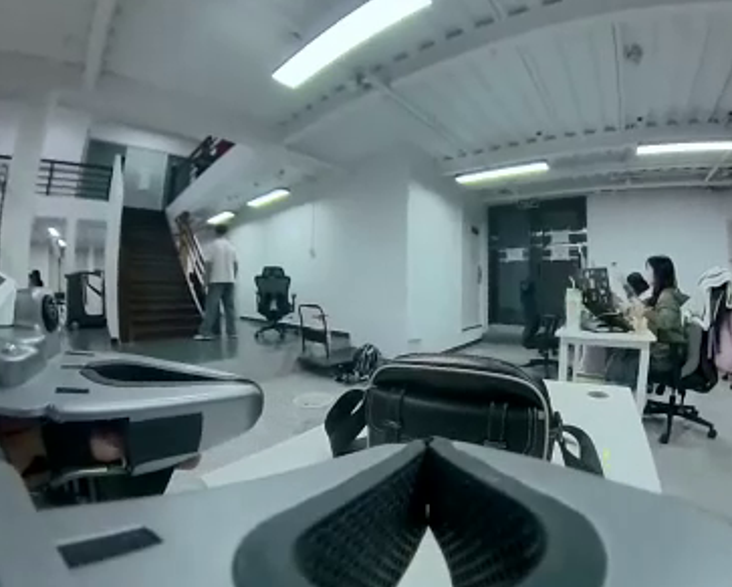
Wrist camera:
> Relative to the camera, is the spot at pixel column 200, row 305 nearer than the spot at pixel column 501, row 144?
No
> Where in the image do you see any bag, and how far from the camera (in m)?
column 464, row 402, 0.34 m
